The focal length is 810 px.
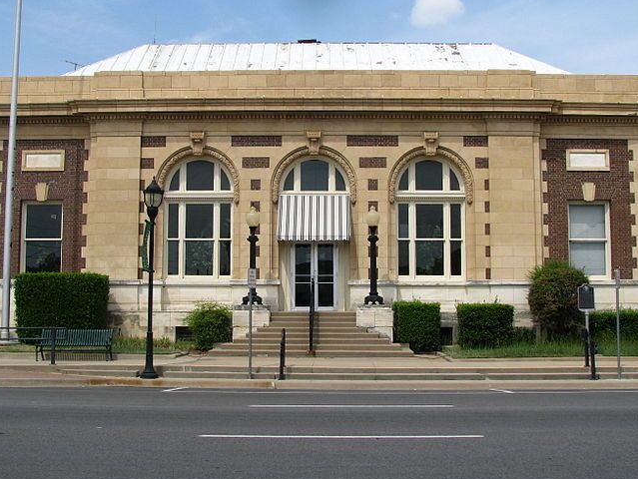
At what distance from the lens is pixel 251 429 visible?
37.5ft

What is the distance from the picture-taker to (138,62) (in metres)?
30.2

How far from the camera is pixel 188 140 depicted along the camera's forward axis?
1060 inches

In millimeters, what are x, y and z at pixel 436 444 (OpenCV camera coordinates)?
(1488, 2591, 10229)

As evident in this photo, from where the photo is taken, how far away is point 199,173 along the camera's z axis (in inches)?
1076

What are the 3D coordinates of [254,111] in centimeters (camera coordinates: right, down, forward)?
(-215, -425, 2657)

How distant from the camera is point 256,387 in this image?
716 inches

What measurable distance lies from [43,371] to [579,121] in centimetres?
1875

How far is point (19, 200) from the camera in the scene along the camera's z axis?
2722cm

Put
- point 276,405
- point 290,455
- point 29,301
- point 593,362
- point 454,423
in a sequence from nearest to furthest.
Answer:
point 290,455 < point 454,423 < point 276,405 < point 593,362 < point 29,301

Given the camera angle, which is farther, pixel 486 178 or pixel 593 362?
pixel 486 178

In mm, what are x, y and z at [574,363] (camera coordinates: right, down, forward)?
(6870, 3339, 21750)

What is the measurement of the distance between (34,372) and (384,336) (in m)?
10.3

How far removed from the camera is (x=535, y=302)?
2562 centimetres

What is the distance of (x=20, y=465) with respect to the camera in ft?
28.7

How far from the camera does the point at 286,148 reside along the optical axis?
26835 millimetres

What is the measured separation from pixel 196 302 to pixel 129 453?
17.1 m

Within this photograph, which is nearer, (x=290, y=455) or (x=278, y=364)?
(x=290, y=455)

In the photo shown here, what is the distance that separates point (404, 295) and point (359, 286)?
5.19ft

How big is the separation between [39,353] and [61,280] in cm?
275

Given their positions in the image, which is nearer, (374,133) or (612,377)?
(612,377)

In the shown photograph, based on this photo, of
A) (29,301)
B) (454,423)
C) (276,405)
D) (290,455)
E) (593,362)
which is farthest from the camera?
(29,301)

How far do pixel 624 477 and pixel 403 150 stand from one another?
1927 centimetres
